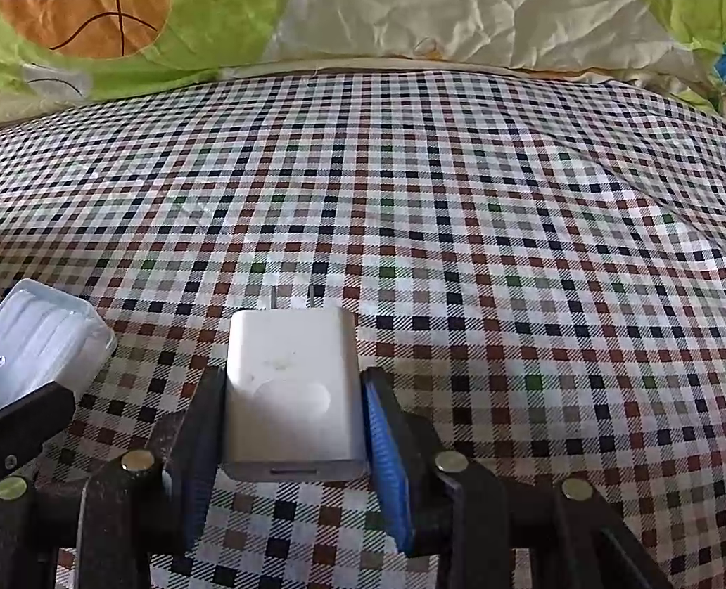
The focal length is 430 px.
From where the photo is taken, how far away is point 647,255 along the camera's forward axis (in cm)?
18.8

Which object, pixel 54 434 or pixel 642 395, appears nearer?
pixel 54 434

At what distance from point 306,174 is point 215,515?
17.6cm

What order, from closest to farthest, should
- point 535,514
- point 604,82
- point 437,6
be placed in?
1. point 535,514
2. point 437,6
3. point 604,82

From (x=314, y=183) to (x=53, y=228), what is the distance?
15.6 centimetres

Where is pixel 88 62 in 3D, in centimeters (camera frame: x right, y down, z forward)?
(-21.5, -18.9, 26.1)

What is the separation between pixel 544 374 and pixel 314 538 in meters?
0.096

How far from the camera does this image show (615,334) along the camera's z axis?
6.30 inches

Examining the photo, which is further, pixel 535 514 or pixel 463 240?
pixel 463 240

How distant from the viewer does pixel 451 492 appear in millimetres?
75

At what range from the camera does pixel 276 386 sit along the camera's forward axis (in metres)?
0.109

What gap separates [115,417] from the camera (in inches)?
5.32

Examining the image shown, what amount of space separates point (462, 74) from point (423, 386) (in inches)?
10.15

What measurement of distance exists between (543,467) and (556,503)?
0.208 ft

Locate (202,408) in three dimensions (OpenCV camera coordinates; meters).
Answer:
(-0.037, 0.028, 0.095)

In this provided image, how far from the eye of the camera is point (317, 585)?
104 millimetres

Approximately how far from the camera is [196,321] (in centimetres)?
16.5

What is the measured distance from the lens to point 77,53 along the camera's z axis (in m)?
0.250

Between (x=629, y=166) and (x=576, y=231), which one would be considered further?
(x=629, y=166)

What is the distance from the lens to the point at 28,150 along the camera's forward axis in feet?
0.878

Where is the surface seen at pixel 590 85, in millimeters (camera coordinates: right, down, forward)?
(201, -169, 300)

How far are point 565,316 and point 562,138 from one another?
5.64 inches

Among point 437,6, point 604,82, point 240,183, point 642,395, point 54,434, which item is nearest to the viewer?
point 54,434
